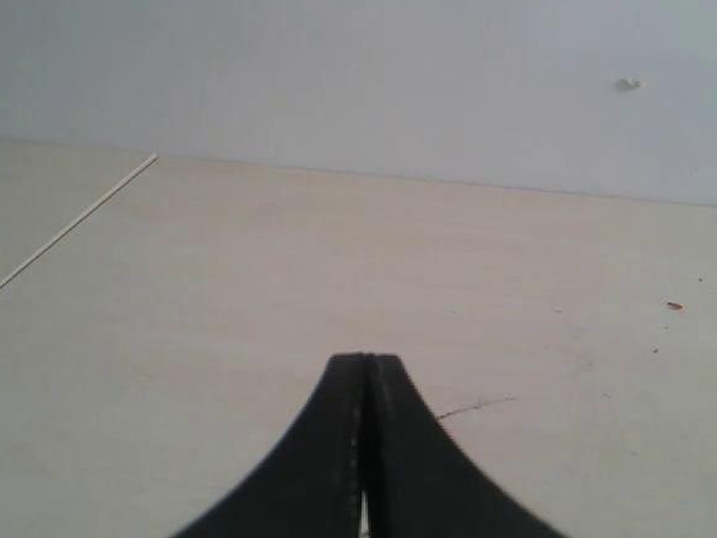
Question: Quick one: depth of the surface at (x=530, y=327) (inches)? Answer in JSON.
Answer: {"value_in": 17.9}

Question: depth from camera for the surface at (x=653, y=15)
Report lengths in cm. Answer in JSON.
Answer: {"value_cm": 54.9}

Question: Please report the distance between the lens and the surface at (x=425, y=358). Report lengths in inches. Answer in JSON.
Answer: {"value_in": 16.7}

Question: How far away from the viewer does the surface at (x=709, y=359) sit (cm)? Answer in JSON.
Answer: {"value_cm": 43.1}

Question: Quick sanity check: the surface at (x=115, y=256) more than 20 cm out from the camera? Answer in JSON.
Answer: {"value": true}

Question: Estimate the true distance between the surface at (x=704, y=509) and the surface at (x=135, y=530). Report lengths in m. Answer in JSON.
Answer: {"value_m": 0.296}

